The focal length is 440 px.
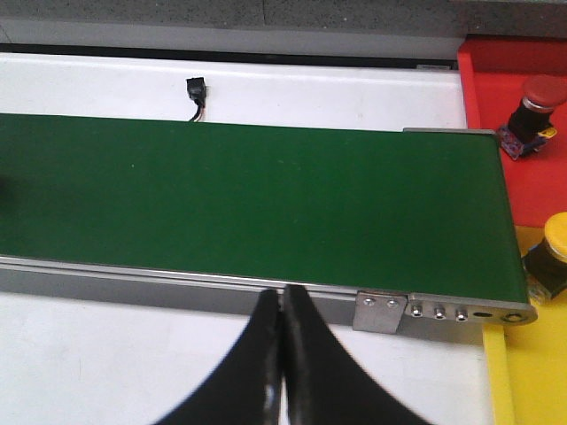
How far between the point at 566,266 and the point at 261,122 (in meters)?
0.317

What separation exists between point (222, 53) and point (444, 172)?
34.1cm

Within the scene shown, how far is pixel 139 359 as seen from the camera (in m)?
0.348

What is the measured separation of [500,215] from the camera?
32.0 centimetres

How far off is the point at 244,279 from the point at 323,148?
133 millimetres

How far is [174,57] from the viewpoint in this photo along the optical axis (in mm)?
570

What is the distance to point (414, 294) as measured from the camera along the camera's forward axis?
11.36 inches

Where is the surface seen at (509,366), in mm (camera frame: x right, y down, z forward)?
(167, 120, 321)

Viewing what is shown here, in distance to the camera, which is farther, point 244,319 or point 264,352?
point 244,319

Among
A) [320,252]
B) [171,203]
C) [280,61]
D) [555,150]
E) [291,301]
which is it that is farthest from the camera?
[280,61]

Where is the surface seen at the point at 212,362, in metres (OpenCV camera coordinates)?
(-0.054, 0.125, 0.342)

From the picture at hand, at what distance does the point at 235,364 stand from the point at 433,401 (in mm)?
287

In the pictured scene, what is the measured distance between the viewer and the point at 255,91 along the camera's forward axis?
52.2 centimetres

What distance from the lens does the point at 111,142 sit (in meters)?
0.389

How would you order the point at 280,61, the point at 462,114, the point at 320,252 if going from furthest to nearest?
the point at 280,61 → the point at 462,114 → the point at 320,252

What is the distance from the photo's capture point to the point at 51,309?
378 mm

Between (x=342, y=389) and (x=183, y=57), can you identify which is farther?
(x=183, y=57)

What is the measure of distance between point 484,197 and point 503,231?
0.031 m

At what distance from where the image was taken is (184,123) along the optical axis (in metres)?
0.396

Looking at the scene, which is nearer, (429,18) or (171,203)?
(171,203)

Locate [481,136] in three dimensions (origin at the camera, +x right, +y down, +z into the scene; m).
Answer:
(0.166, -0.054, 0.363)

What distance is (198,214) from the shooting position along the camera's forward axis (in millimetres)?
338

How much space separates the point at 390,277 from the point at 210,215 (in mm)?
141
